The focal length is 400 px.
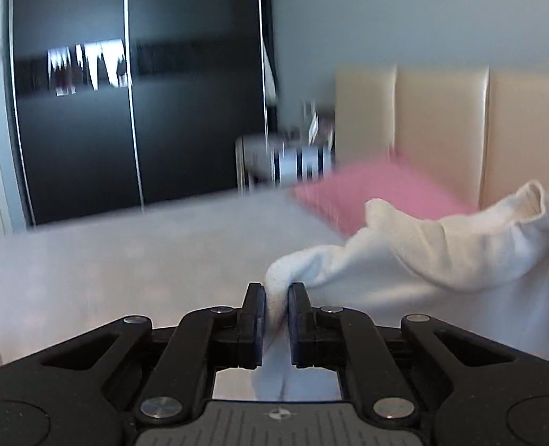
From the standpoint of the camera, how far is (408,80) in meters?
1.441

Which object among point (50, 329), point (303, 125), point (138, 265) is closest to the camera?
point (50, 329)

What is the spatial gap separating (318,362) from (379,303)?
0.068 metres

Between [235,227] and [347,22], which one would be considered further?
[347,22]

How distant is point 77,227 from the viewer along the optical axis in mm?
1439

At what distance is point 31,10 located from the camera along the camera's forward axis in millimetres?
1822

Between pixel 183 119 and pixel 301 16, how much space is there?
997mm

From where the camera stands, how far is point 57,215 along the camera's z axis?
2.274 metres

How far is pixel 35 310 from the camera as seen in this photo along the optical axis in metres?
0.884

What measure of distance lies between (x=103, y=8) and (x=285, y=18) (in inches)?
46.73

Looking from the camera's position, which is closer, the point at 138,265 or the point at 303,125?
the point at 138,265

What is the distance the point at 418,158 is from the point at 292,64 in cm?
128.7

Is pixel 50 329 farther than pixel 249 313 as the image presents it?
Yes

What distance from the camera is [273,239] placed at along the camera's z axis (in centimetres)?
129.3

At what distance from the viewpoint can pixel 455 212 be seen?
1081 mm

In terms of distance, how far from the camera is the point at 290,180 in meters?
2.036

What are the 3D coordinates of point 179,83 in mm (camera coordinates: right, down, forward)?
(-615, -890, 2389)

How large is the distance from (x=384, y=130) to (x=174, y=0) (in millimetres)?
1614

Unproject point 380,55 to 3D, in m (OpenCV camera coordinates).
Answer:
(0.498, -0.781, 1.695)

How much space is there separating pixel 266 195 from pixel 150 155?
1080 mm

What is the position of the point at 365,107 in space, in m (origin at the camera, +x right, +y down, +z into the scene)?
(0.416, -0.527, 1.731)

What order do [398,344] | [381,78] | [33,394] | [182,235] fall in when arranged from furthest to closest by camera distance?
[381,78]
[182,235]
[398,344]
[33,394]

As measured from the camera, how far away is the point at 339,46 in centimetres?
195.0
